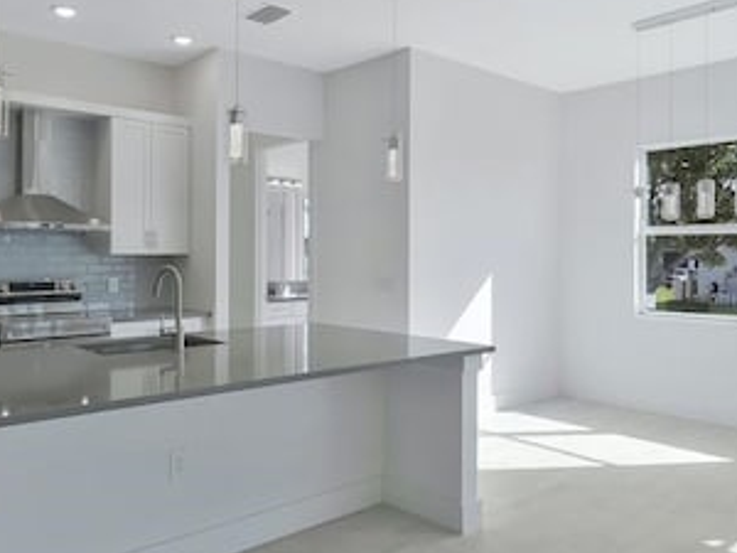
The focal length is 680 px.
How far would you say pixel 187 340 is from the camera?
10.4ft

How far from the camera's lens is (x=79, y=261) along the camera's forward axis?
194 inches

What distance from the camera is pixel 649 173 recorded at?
20.6 ft

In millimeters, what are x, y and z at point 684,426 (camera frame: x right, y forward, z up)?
(2400, 5711, -1151)

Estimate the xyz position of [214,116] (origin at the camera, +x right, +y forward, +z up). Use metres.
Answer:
(-1.18, 5.00, 1.21)

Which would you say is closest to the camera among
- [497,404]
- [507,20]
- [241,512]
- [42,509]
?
[42,509]

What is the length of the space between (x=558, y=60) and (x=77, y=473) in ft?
15.5

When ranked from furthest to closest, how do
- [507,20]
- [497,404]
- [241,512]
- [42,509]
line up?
[497,404] → [507,20] → [241,512] → [42,509]

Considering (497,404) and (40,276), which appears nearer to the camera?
(40,276)

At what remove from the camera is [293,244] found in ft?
26.9

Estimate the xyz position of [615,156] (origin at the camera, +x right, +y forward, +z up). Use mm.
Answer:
(2140, 6338, 1081)

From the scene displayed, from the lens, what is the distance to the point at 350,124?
18.3 feet

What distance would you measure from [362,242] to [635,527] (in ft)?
9.16

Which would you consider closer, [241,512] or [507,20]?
[241,512]

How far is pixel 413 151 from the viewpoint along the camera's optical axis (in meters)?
5.21

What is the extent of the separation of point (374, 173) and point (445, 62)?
1043 mm

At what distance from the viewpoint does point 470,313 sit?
18.9 ft

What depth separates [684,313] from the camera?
241 inches

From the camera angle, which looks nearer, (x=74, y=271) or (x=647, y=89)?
(x=74, y=271)

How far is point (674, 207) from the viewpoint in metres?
4.55

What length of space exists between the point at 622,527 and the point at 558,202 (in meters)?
3.73

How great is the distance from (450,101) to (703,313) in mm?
2730

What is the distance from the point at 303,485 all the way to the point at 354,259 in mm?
2555
